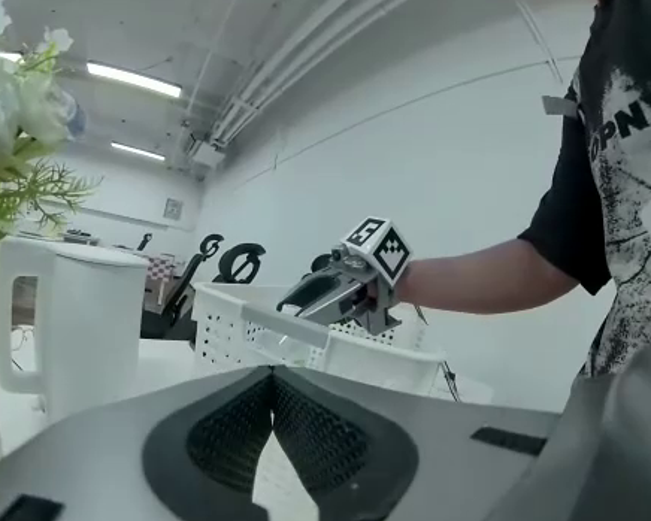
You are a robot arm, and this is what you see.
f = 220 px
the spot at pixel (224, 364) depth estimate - 206 mm
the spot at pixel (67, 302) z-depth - 132 mm
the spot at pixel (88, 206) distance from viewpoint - 3464 mm
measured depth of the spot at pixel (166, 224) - 4922 mm
